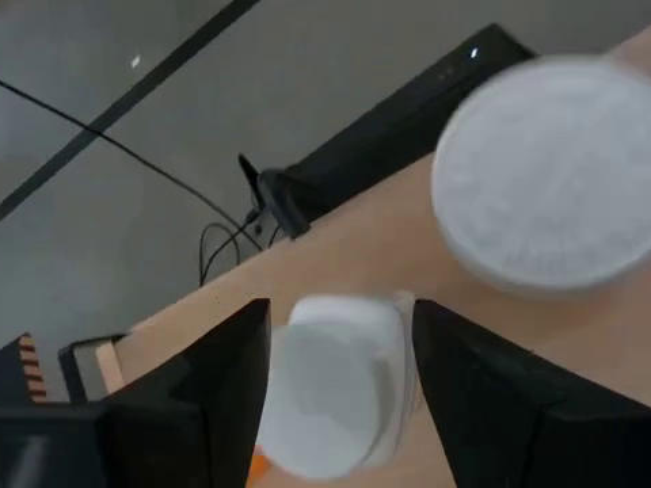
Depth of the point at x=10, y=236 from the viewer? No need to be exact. 184 cm
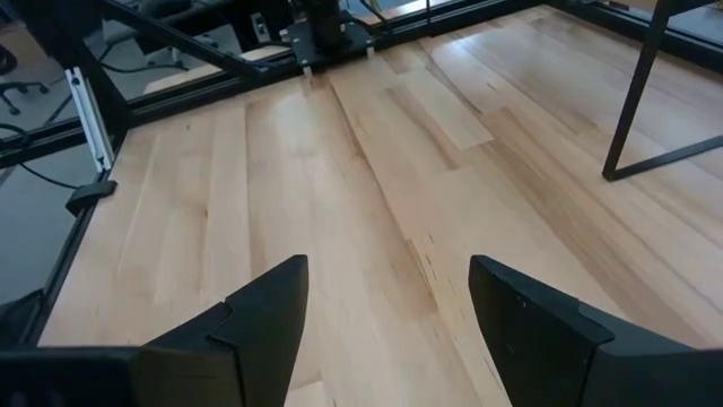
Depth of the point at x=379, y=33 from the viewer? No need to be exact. 61 cm
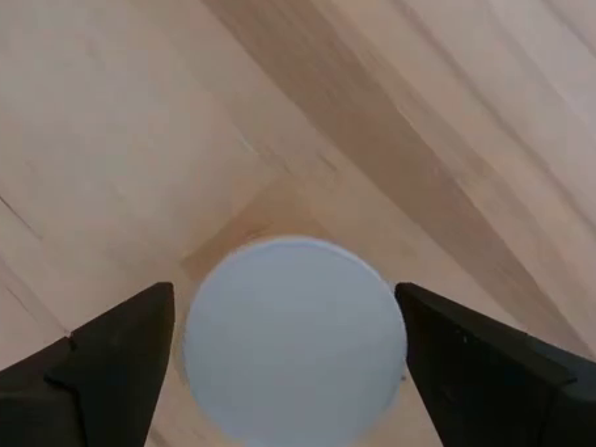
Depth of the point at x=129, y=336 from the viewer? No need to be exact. 7 cm
